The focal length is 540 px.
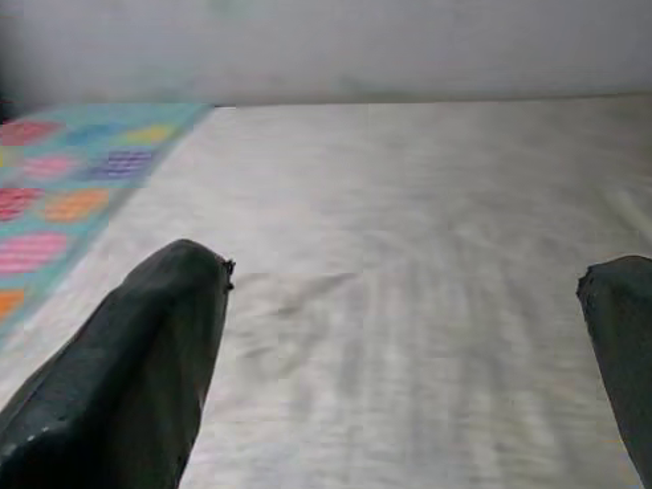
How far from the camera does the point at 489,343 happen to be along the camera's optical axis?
65.9cm

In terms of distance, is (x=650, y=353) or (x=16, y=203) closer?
(x=650, y=353)

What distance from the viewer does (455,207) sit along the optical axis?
951mm

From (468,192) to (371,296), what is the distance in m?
0.350

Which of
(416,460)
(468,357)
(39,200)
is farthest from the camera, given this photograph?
(39,200)

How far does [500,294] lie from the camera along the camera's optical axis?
0.738 m

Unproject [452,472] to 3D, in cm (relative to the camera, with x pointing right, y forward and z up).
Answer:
(12.3, 51.6, -22.1)

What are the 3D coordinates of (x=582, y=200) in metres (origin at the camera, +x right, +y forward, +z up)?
(0.458, 0.940, 0.077)

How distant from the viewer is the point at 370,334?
0.691 m

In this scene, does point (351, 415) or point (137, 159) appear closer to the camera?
point (351, 415)

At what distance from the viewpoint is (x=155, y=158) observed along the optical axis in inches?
48.51

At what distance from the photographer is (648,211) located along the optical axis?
89.5 centimetres

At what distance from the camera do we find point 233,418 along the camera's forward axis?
0.599 metres

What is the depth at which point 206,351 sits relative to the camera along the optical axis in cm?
9.4

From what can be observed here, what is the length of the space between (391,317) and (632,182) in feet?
1.964

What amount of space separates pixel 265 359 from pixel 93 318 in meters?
0.615

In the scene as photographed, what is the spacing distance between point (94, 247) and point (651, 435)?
0.960m

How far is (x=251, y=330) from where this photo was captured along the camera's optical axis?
72.1 centimetres

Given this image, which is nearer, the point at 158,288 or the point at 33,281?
the point at 158,288

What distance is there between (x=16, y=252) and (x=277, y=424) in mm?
610

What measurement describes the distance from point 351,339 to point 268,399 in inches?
5.18

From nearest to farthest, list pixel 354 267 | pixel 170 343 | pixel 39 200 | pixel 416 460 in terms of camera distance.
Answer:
pixel 170 343 → pixel 416 460 → pixel 354 267 → pixel 39 200

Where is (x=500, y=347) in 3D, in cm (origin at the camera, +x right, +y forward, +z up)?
(21.3, 65.1, -12.7)
